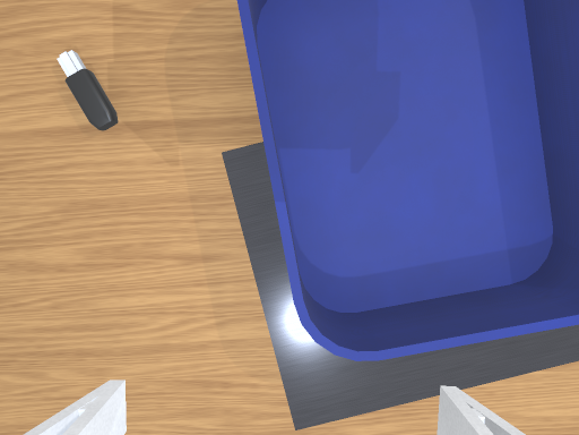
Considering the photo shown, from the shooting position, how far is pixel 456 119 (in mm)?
265

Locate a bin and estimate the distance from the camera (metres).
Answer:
(422, 167), 0.267 metres

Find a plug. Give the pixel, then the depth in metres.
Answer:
(87, 92), 0.252 metres

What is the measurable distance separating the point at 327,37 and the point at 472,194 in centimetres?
14.5

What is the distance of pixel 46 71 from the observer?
0.264 meters

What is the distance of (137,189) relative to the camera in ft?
0.889

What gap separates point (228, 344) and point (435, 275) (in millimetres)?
155

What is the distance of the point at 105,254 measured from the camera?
0.900 feet

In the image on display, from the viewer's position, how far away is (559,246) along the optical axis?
26.5 centimetres

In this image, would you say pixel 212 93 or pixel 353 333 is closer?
pixel 353 333

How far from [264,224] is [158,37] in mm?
144

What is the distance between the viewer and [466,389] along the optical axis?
28.4cm

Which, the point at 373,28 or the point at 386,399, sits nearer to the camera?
the point at 373,28

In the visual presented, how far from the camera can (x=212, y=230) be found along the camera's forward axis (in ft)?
0.897

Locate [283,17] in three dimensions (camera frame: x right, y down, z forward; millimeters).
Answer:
(-4, -132, 259)

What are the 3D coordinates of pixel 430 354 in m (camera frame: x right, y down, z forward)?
(0.102, 0.098, 0.281)

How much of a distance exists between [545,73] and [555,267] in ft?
0.417

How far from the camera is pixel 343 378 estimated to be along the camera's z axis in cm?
28.3
